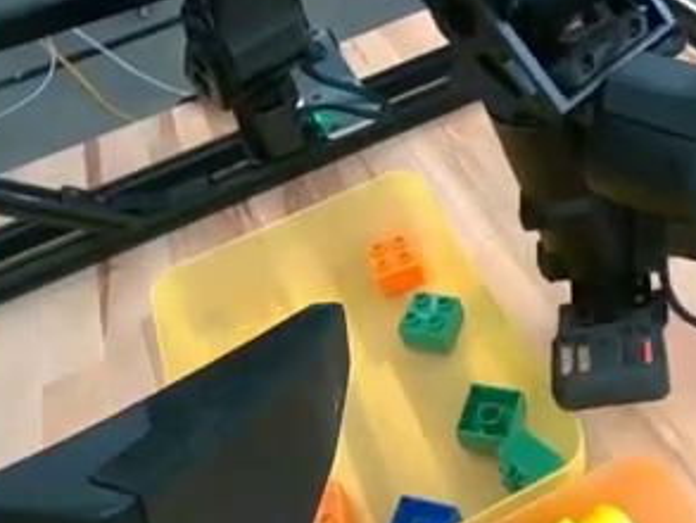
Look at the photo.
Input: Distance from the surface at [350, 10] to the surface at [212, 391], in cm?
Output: Estimated: 269.5 cm.
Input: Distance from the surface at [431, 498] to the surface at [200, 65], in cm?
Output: Estimated: 35.1 cm.
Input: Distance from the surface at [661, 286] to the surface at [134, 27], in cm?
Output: Estimated: 293.3 cm.
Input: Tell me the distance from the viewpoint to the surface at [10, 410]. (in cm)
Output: That's 59.1 cm.
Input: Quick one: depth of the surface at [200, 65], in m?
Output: Close to 0.593 m.
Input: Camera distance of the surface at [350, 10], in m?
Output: That's 2.634 m.
